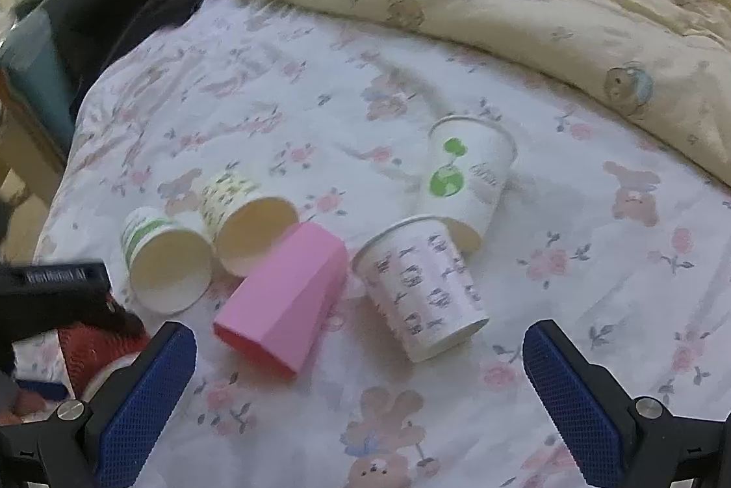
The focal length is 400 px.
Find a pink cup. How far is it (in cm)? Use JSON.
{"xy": [281, 306], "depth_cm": 23.3}
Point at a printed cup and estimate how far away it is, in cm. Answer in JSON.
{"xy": [424, 289], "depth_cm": 21.6}
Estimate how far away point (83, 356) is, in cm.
20.5
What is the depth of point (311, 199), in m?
0.349
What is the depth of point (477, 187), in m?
0.260
